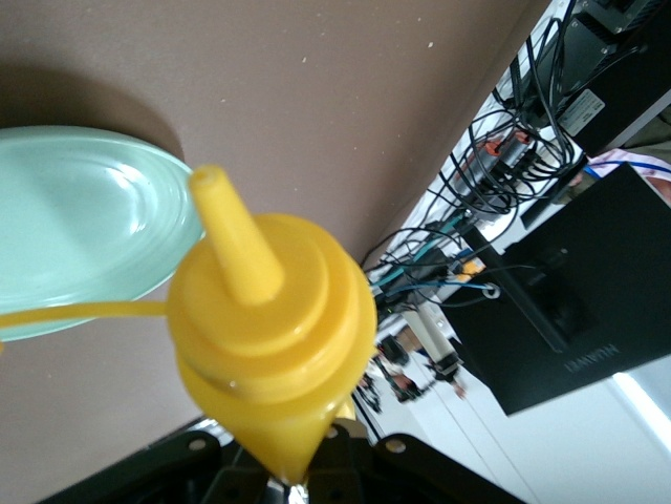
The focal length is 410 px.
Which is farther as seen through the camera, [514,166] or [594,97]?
[514,166]

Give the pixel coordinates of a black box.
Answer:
(571,331)

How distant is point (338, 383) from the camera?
0.09 meters

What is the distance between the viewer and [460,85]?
426mm

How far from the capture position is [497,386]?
36.17 inches

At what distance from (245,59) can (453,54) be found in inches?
8.36

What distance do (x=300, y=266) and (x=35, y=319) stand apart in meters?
0.31

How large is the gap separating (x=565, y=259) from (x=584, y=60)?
0.39 m

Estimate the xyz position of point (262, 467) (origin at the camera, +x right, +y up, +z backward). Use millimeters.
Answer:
(-18, -52, -98)

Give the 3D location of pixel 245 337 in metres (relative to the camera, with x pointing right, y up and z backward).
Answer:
(-0.019, -0.017, -0.081)

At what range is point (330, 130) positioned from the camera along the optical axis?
36.5cm

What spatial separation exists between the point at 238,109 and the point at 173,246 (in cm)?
12.9

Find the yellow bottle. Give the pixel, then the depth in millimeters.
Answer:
[267,348], 81 millimeters

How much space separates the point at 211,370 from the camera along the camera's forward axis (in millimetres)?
83

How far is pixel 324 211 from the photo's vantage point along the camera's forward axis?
1.590 ft

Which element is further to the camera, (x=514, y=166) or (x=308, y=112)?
(x=514, y=166)

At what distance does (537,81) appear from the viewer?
1.592 ft

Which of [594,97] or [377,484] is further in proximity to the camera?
[594,97]

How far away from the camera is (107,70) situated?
0.21 m
